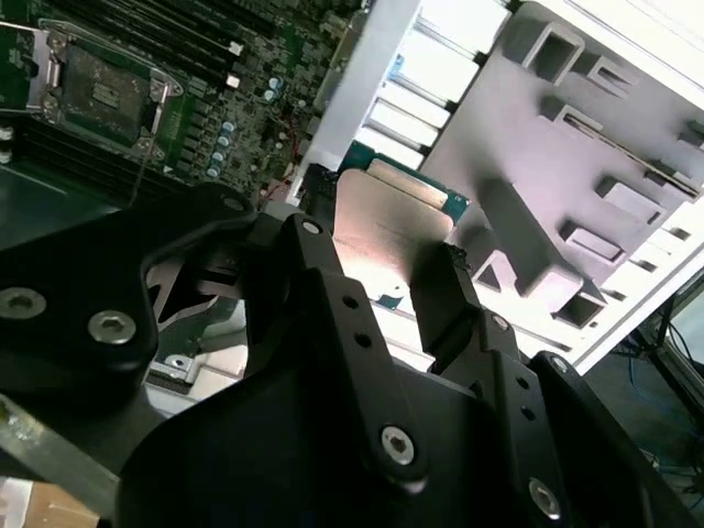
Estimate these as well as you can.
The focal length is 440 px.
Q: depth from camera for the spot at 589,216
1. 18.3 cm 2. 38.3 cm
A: 2
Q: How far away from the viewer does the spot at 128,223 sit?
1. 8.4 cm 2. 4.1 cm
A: 1
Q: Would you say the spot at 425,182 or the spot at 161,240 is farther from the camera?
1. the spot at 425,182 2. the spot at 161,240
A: 1
